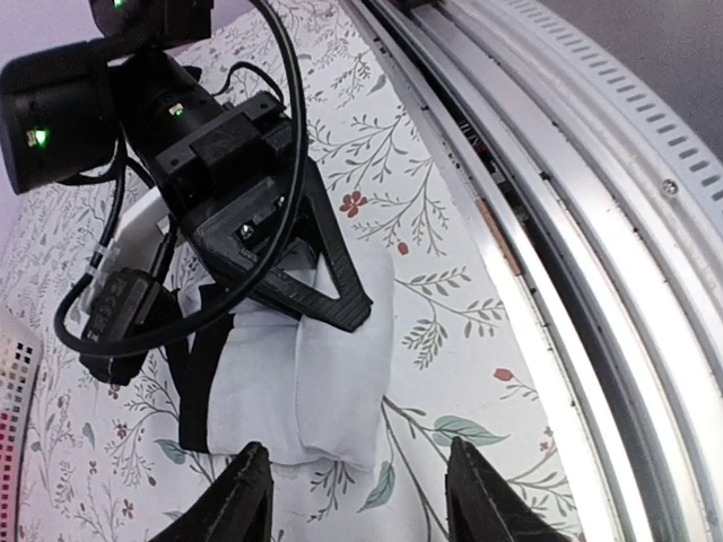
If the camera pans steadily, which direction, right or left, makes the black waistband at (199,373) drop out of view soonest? Right.
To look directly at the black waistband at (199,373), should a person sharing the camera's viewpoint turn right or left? Left.
